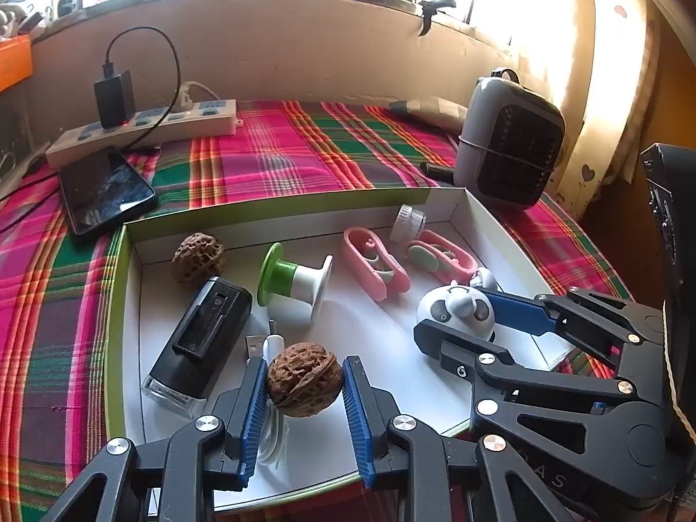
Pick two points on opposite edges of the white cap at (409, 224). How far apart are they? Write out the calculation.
Real span ≈ 2.6 cm
Edge pixels: (400, 245), (416, 209)
Span in the image = √((416 − 400)² + (245 − 209)²) = 39 px
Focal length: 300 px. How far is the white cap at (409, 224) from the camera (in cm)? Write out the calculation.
Distance from the camera = focal length × real span / span in the image = 300 × 2.6 / 39 = 20.0 cm
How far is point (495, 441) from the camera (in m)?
0.063
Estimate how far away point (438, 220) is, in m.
0.223
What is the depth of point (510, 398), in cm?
8.4
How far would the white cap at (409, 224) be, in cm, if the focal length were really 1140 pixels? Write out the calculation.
Distance from the camera = focal length × real span / span in the image = 1140 × 2.6 / 39 = 76.0 cm
